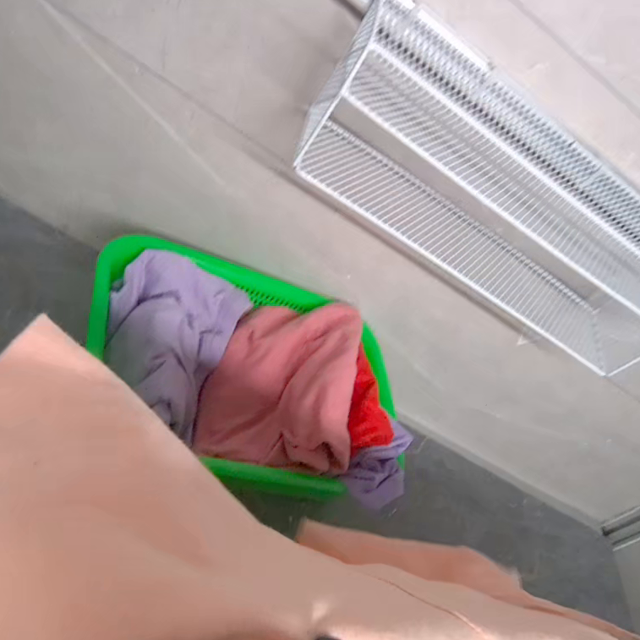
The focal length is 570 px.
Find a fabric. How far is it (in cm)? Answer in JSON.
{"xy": [174, 308], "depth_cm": 61.6}
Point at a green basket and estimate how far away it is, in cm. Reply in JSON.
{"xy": [276, 293], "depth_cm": 72.3}
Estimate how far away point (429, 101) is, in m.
0.508
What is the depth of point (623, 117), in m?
0.584
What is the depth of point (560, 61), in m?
0.556
